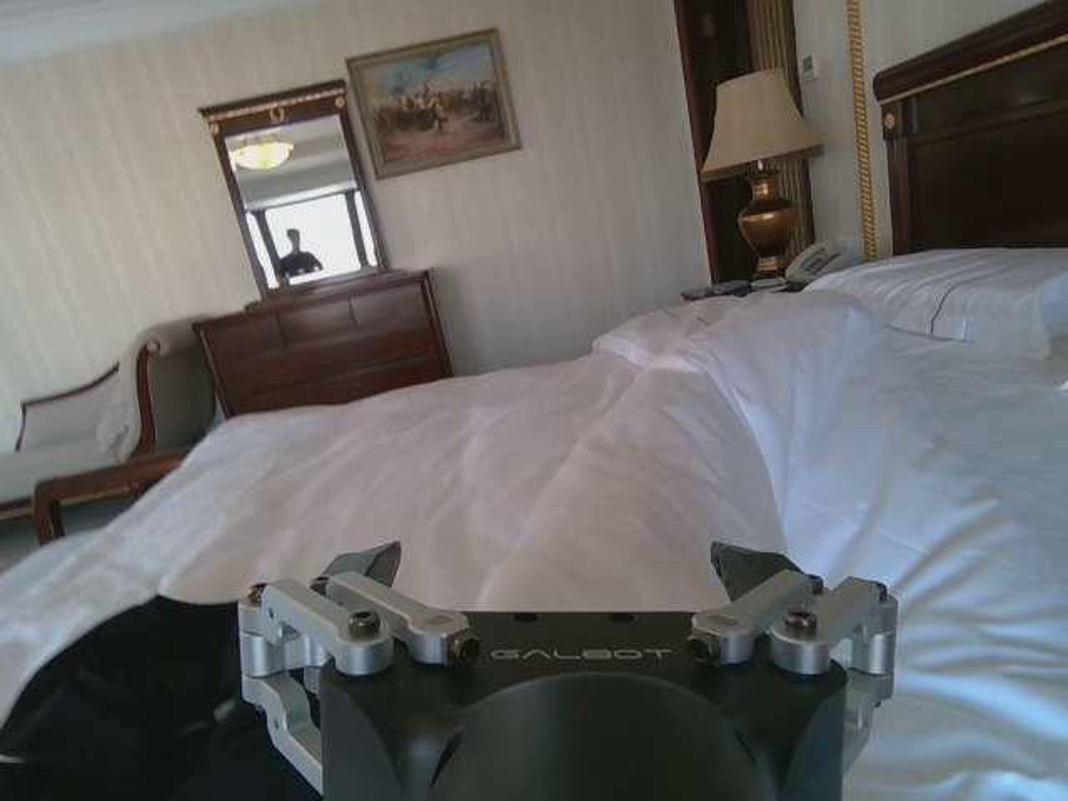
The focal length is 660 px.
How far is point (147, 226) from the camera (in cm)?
341.2
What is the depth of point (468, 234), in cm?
358.0
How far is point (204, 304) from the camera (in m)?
3.533
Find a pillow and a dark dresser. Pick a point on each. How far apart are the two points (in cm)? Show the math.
Pillow: at (998, 299), depth ≈ 122.2 cm
Dark dresser: at (346, 341), depth ≈ 317.8 cm
Offset across the image ≈ 176.6 cm
Depth offset = 317.8 − 122.2 = 195.6 cm
Straight-line distance = √(offset across the image² + depth offset²) = √(176.6² + 195.6²) = 263.5 cm
